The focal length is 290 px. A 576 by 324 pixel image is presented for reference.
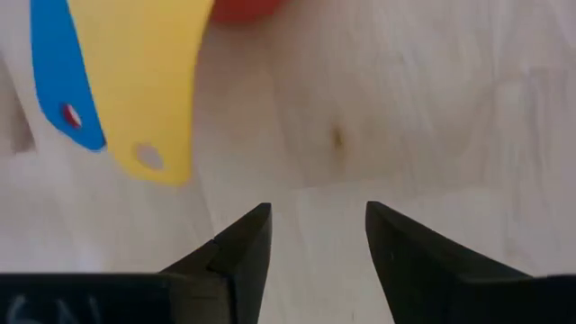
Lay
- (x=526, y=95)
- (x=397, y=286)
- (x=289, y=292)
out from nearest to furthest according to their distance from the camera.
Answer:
1. (x=397, y=286)
2. (x=526, y=95)
3. (x=289, y=292)

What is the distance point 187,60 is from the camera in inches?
3.18

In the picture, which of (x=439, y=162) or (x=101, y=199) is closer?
(x=439, y=162)

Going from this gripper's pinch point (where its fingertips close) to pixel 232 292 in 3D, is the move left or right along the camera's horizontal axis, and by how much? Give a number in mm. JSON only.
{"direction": "left", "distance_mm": 22}

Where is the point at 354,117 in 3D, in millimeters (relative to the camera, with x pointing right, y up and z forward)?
(29, 21, 134)

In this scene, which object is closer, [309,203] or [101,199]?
[309,203]

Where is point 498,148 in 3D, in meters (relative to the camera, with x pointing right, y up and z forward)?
(0.090, 0.007, 0.125)

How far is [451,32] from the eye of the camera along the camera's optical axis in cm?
11.9

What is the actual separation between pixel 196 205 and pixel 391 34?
127mm

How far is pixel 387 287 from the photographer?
88 mm

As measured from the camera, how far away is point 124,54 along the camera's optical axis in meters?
0.084

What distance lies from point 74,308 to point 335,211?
12.0 cm

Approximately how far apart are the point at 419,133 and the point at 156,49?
4.28 inches

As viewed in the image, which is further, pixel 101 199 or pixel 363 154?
pixel 101 199

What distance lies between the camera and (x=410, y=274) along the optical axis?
0.240 ft

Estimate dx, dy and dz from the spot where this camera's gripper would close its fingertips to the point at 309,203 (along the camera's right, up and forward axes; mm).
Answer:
(-1, -2, 37)

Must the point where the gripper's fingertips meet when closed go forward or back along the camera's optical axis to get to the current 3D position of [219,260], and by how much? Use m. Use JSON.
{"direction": "back", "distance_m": 0.046}

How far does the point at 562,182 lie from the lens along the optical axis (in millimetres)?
123

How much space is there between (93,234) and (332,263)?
145 mm

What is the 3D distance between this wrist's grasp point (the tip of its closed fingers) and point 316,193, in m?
0.036

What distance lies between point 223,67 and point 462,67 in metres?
0.106

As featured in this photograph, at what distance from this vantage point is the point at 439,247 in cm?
6.9

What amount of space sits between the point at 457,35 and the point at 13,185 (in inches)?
10.21

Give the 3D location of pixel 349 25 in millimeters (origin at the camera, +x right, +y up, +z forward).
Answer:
(26, 60, 126)

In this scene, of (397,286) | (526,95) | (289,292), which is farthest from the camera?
(289,292)

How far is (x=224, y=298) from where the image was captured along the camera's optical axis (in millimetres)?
55

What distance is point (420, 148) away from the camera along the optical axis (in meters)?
0.131
